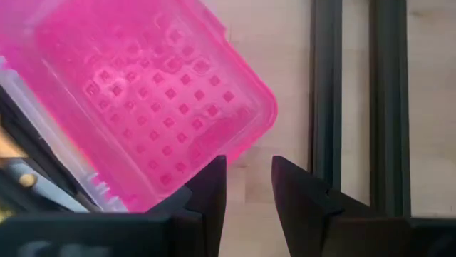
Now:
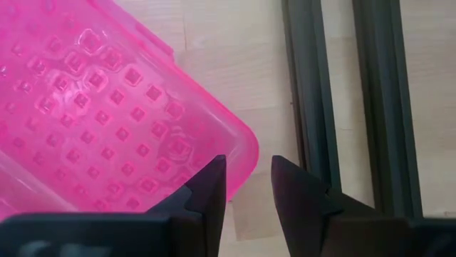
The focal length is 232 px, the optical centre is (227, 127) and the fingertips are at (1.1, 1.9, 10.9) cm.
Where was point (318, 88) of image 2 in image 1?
[331, 87]
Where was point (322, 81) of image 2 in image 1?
[335, 81]
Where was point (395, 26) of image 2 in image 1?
[401, 45]
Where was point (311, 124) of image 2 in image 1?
[322, 115]
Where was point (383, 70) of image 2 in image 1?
[388, 80]
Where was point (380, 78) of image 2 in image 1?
[384, 87]
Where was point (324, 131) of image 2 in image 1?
[332, 123]
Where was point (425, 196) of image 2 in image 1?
[416, 196]
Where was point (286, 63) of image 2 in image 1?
[308, 63]
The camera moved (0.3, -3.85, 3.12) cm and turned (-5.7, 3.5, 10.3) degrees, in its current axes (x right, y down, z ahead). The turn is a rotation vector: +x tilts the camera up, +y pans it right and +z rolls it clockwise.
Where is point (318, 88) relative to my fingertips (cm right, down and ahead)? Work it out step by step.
In image 1: (331, 87)
Lens distortion: small
Corrected for the turn = (331, 87) rotated by (5.7, -3.5, -10.3) degrees = (306, 47)
Shift in y = 47 − 88 = -41 px
Pixels from centre = 47 − 127 = -80 px
Depth = (focal length × move down − pixels from centre × move ahead) ÷ shift = (232 × (-3.85) − (-80) × 3.12) ÷ (-41) = (-893.2 − (-249.6)) ÷ (-41) = -643.6 ÷ (-41) = 15.7 cm
Right of the camera = (x − centre x) × depth ÷ focal length = (318 − 227) × 15.7 ÷ 232 = 6.2 cm
Down from the camera = (y − centre y) × depth ÷ focal length = (88 − 127) × 15.7 ÷ 232 = -2.6 cm
From the fingertips = (right, down, depth) − fingertips = (6.2, -2.6, 15.7) − (1.1, 1.9, 10.9) = (5.1, -4.5, 4.8) cm
If I closed now, would that point be between the fingertips? no
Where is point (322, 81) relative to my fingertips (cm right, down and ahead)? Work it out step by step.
In image 1: (335, 81)
Lens distortion: small
Corrected for the turn = (335, 81) rotated by (5.7, -3.5, -10.3) degrees = (309, 40)
Shift in y = 40 − 81 = -41 px
Pixels from centre = 40 − 127 = -87 px
Depth = (focal length × move down − pixels from centre × move ahead) ÷ shift = (232 × (-3.85) − (-87) × 3.12) ÷ (-41) = (-893.2 − (-271.44)) ÷ (-41) = -621.76 ÷ (-41) = 15.2 cm
Right of the camera = (x − centre x) × depth ÷ focal length = (322 − 227) × 15.2 ÷ 232 = 6.2 cm
Down from the camera = (y − centre y) × depth ÷ focal length = (81 − 127) × 15.2 ÷ 232 = -3.0 cm
From the fingertips = (right, down, depth) − fingertips = (6.2, -3.0, 15.2) − (1.1, 1.9, 10.9) = (5.1, -4.9, 4.3) cm
If I closed now, would that point be between the fingertips? no
